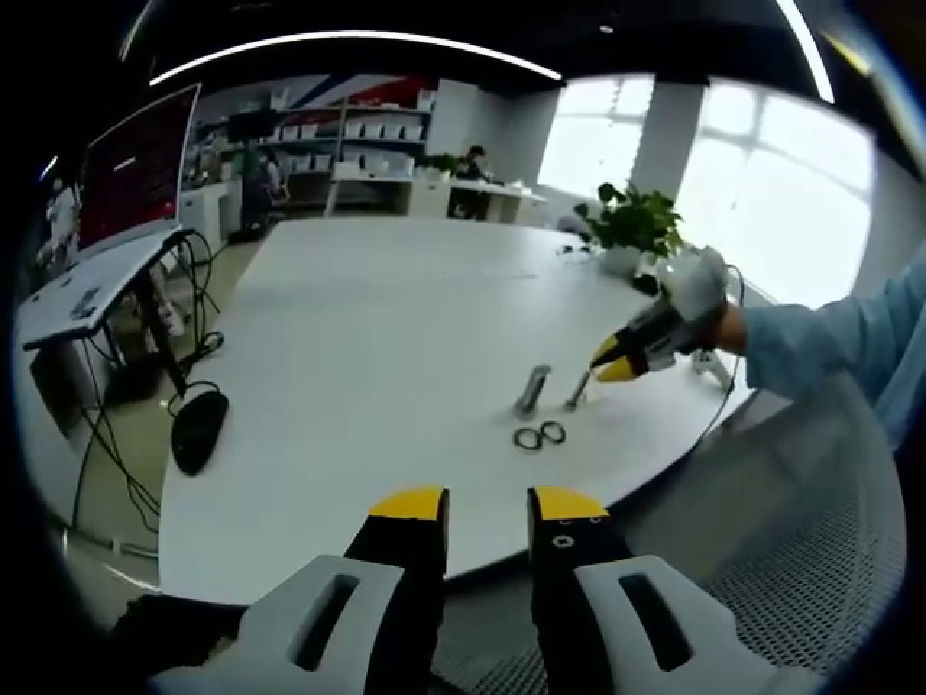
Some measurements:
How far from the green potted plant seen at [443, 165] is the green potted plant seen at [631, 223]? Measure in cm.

The vector from the green potted plant seen at [631, 223] to the green potted plant seen at [443, 165] has a length of 272.1 cm.

